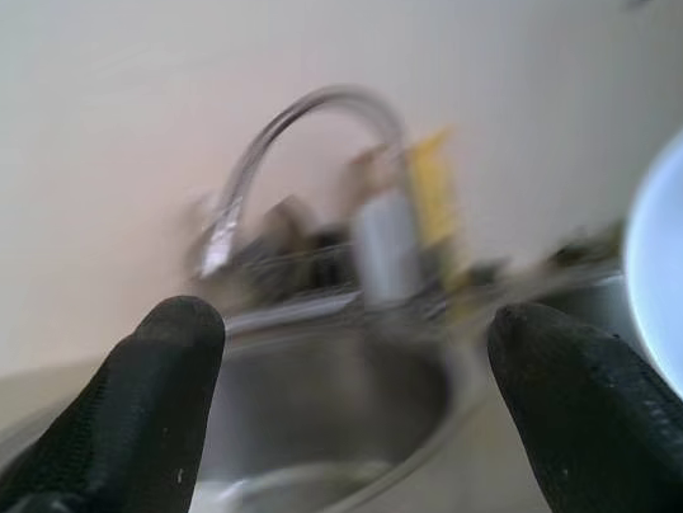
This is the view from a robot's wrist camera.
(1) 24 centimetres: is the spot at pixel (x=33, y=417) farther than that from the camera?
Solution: Yes
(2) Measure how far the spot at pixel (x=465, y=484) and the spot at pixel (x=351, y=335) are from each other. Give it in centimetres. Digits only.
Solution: 34.4
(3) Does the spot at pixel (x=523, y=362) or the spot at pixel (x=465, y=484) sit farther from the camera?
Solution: spot at pixel (x=465, y=484)
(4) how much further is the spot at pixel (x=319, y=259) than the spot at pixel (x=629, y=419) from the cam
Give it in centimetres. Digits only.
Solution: 57.7
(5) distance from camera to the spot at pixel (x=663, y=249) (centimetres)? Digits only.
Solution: 20.6
